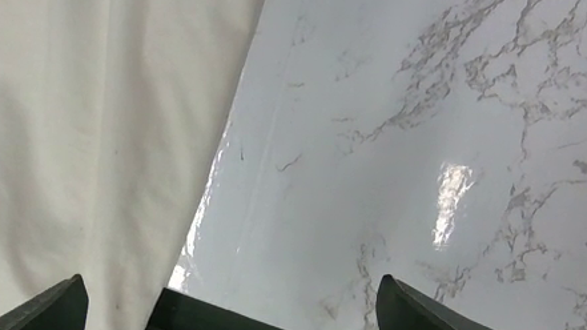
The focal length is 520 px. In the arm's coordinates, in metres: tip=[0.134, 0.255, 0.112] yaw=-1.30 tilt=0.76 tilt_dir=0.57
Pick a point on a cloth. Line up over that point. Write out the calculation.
Cloth: at (83, 33)
Spot straight below the gripper: (289, 232)
Gap right in the picture ~ -0.104 m
Gap up in the picture ~ 0.096 m
Picture right, in the arm's axes = (cos(yaw), sin(yaw)) = (cos(-1.30), sin(-1.30)) = (0.267, -0.964)
Picture up, in the arm's axes = (-sin(yaw), cos(yaw)) = (0.964, 0.267)
Move = gap right * picture right + gap up * picture up = -0.104 * (0.267, -0.964) + 0.096 * (0.964, 0.267) = (0.065, 0.126) m
New position = tip + move = (0.134, 0.255) + (0.065, 0.126) = (0.199, 0.381) m
Distance to move = sqrt(0.065**2 + 0.126**2) = 0.142 m
Lined up to begin with (within 0.02 m)? 0.142 >= 0.02, so no
